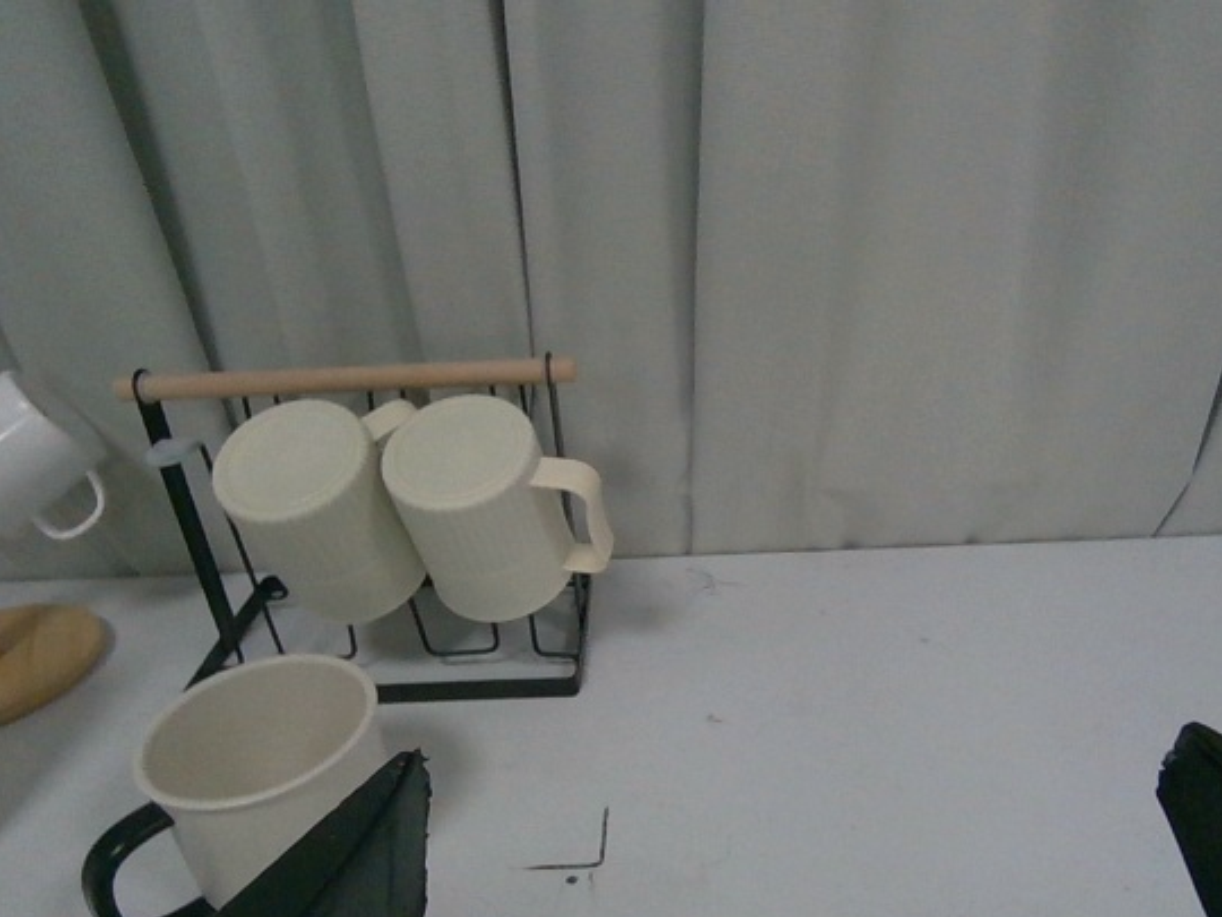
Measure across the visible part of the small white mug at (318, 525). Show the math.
Actual span ≈ 11.2 cm
Opposite edges: (309, 399), (325, 613)
Apparent span = √((325 − 309)² + (613 − 399)²) = 215 px
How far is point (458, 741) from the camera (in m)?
0.494
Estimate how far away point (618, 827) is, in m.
0.437
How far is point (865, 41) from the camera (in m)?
0.448
